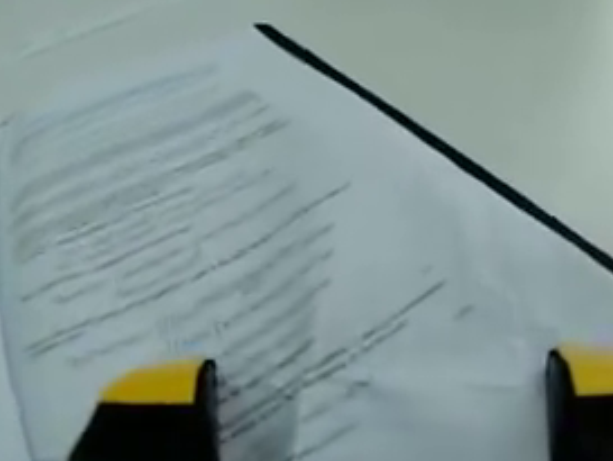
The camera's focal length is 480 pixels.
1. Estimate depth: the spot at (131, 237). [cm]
16.9 centimetres
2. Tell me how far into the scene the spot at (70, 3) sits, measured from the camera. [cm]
43.1 centimetres
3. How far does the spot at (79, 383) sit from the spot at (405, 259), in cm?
11.1 centimetres
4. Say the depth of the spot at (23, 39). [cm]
37.3 centimetres
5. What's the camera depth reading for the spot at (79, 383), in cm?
13.0 centimetres
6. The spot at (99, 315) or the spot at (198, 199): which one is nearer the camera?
the spot at (99, 315)
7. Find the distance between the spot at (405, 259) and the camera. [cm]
14.8 centimetres
